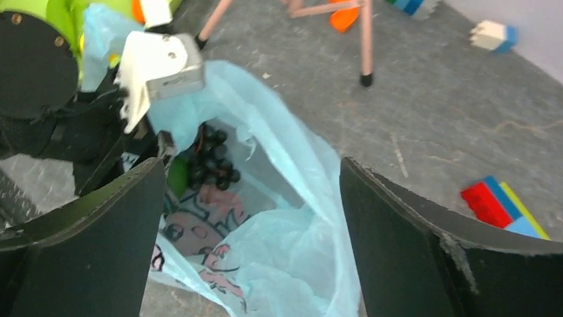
(1) How long is a straight line from the fingertips to the grapes at pixel x=212, y=159?
Solution: The grapes at pixel x=212, y=159 is 13.2 inches away.
